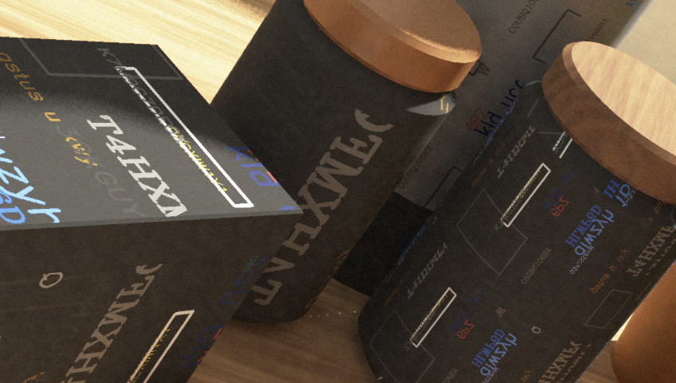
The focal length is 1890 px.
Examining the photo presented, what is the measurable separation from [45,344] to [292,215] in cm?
7.8

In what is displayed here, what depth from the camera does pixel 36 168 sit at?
458 millimetres

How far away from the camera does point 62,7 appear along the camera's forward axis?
69.4cm

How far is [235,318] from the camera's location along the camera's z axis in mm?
590

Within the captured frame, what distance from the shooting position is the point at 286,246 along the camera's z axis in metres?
0.570

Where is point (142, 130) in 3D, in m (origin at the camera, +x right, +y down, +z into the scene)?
(-0.052, -0.016, 0.502)

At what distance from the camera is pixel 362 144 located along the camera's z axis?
21.77 inches

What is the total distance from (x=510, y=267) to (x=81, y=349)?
14.4cm

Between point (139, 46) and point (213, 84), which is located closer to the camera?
point (139, 46)

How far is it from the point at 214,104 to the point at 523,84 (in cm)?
10.3

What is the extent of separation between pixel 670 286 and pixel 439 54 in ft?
0.605

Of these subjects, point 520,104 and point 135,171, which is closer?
point 135,171

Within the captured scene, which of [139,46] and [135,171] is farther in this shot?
[139,46]

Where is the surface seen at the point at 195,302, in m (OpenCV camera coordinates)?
(-0.039, 0.030, 0.514)

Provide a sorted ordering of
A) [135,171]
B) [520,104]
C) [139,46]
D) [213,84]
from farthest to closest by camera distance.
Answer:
1. [213,84]
2. [520,104]
3. [139,46]
4. [135,171]

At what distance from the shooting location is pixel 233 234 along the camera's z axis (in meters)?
0.501

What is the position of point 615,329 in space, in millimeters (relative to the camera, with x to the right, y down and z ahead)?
(87, 43, 592)

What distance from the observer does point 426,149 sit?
2.037ft

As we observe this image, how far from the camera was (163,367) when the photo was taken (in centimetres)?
52.9

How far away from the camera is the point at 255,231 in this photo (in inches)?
19.97

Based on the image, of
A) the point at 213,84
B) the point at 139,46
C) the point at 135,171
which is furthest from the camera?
the point at 213,84

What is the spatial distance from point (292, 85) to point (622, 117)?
0.097 m

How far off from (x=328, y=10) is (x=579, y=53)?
0.084 m
